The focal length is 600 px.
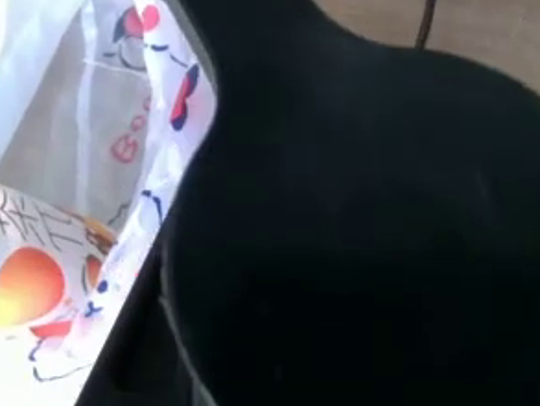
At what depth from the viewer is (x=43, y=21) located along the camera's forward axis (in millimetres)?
383

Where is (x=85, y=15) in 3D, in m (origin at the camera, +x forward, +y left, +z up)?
(0.386, 0.117, 0.119)

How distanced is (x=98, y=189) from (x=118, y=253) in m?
0.10

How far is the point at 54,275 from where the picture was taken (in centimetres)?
26.5

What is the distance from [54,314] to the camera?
0.885 feet

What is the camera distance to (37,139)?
0.39 metres

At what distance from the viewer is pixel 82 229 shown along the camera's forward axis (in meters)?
0.30

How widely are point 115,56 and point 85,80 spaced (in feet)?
0.08

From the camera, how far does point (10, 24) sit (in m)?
0.38

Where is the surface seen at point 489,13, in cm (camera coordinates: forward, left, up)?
(31.9, -11.4, 9.8)

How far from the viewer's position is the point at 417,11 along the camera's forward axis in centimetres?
33.3

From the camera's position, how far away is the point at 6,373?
267mm

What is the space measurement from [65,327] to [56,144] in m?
0.16

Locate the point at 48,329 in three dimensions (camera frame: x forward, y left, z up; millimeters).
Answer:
(270, 102, -58)

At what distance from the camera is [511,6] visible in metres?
0.32
